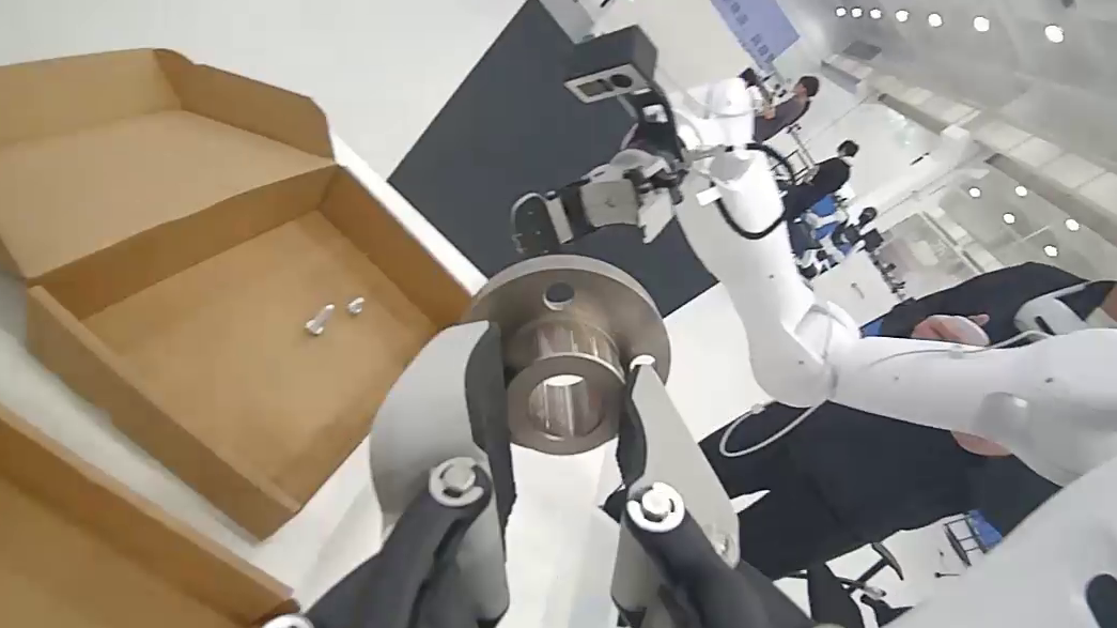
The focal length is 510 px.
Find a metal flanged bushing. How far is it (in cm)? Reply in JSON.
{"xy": [576, 320], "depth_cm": 13.4}
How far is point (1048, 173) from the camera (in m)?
4.944
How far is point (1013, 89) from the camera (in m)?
5.346
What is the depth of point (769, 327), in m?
0.599
